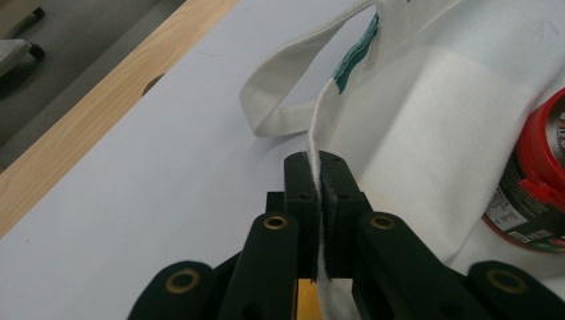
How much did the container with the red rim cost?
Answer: I can't tell what it cost from the photo.
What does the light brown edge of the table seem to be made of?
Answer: It seems to be made of wood.
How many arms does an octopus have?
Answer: An octopus has eight arms.
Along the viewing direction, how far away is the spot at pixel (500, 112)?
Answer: Approx. 13.9 cm.
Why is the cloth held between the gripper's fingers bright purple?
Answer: The cloth held by the gripper isn't purple; it's white.
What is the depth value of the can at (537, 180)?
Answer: Approx. 11.9 cm.
